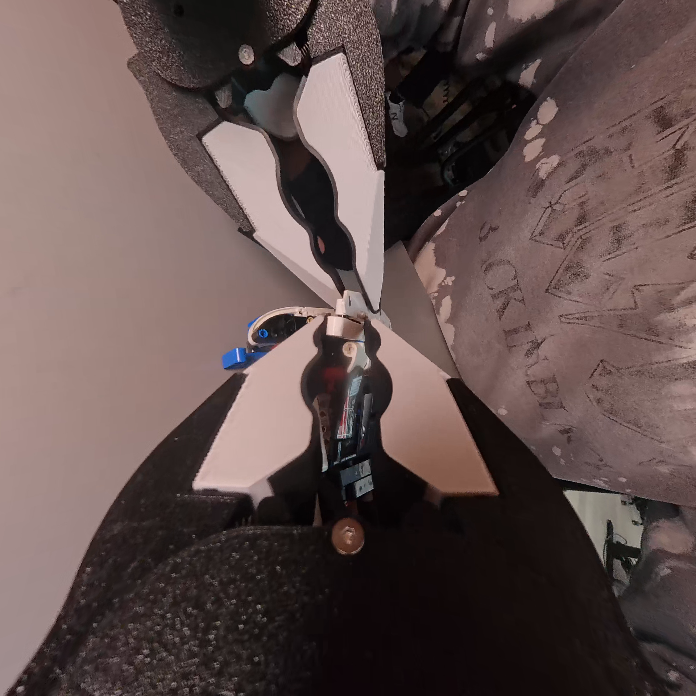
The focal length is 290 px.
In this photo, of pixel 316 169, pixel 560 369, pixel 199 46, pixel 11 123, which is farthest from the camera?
pixel 560 369

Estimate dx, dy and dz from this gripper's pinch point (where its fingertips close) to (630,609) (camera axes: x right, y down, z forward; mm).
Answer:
(219, 217, 74)

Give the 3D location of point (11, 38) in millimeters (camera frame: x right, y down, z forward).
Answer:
(-165, -152, 143)

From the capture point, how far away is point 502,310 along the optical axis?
0.296 m

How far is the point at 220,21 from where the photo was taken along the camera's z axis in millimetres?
102

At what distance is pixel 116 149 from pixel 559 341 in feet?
1.150

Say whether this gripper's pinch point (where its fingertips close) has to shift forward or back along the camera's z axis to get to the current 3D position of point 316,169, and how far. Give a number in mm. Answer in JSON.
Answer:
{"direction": "forward", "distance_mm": 85}

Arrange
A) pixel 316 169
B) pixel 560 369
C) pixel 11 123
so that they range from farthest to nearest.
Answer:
pixel 560 369 > pixel 316 169 > pixel 11 123

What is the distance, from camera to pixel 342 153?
11.9 centimetres

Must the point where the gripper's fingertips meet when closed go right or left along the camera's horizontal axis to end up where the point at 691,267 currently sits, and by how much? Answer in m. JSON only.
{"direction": "right", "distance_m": 0.231}

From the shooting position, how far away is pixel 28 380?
0.121m

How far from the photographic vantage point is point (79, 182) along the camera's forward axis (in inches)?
5.83

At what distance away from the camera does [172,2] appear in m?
0.101

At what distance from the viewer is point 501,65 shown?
282mm

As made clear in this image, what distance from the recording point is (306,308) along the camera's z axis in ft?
0.542

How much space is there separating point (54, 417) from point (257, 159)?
0.138 metres

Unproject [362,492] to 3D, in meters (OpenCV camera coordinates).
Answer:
(0.008, 0.083, 0.167)

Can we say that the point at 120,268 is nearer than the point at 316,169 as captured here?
Yes

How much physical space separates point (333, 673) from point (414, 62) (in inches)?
91.44

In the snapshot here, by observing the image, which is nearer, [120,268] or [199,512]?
[199,512]

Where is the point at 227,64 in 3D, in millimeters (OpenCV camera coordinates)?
(-44, -104, 107)

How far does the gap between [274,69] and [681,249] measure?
0.272 metres

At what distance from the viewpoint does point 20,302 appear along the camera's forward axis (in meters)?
0.125

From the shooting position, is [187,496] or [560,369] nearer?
[187,496]

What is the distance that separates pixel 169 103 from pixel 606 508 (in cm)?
367.5

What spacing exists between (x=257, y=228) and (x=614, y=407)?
0.998 ft

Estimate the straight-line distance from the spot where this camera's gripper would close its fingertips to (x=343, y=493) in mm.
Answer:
93
